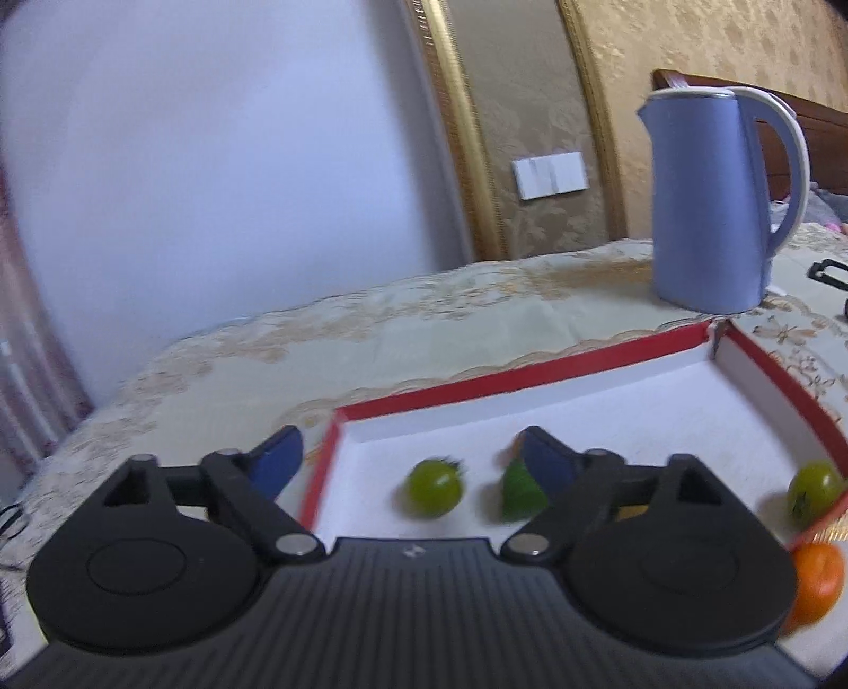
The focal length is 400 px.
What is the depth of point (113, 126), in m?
0.680
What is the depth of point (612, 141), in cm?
77.1
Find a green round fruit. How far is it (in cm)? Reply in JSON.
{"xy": [434, 484], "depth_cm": 20.6}
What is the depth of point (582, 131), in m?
0.764
